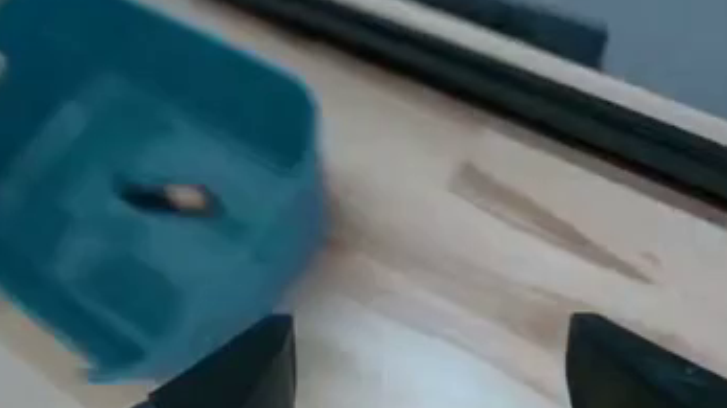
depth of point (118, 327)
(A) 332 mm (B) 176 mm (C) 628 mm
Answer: A
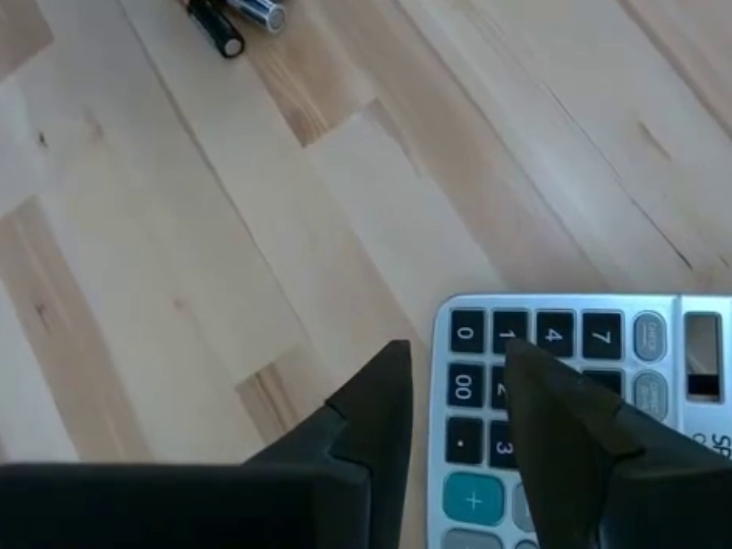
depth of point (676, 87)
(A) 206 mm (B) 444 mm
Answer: A
